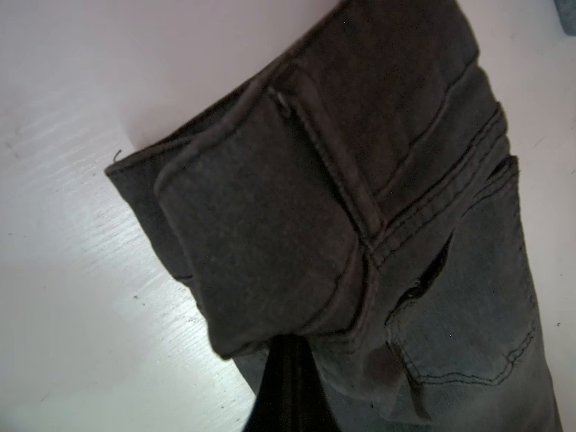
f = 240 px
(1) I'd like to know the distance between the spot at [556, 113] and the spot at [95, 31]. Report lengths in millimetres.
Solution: Close to 283 mm.
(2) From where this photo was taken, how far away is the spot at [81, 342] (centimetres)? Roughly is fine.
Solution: It's 13 cm away.
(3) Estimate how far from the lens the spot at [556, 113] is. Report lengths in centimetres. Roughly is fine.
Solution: Depth: 17 cm.
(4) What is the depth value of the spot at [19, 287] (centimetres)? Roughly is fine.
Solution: It's about 12 cm away.
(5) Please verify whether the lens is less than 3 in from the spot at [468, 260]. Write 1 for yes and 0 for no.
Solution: 0
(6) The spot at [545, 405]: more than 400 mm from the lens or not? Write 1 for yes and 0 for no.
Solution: 0
